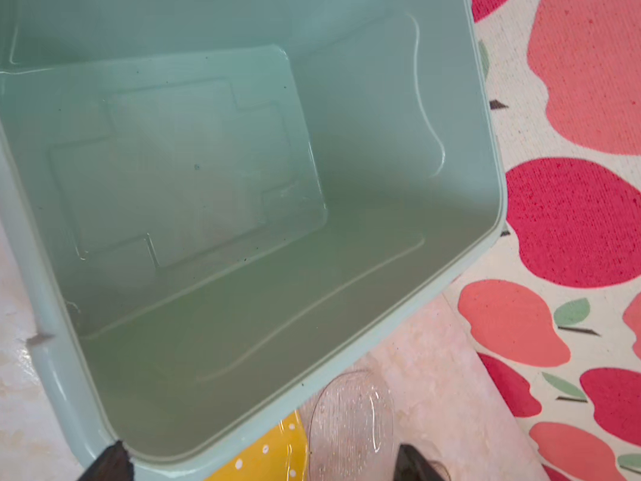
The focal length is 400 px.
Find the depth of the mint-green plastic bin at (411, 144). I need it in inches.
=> About 15.7in.
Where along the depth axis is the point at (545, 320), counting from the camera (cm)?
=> About 61.8cm.
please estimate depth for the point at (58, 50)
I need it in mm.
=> About 270mm.
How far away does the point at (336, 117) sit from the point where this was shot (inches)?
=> About 17.4in.
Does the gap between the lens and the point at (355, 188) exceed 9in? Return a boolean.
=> True
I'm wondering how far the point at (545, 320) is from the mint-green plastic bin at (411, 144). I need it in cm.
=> About 36.9cm.
